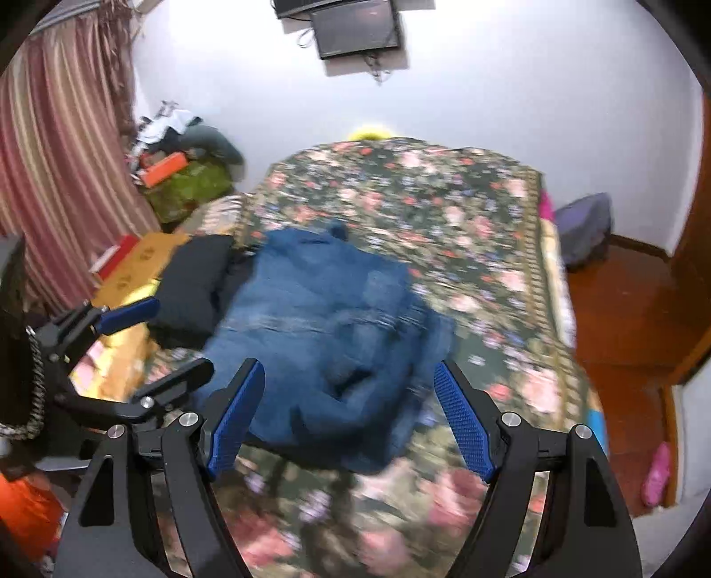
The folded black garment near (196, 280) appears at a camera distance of 45.7 cm.
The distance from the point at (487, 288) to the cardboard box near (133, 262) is 109.2 cm.
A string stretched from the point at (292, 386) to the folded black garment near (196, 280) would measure 34.6 cm.
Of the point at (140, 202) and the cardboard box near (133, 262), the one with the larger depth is the point at (140, 202).
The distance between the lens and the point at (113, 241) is 130.1 cm.
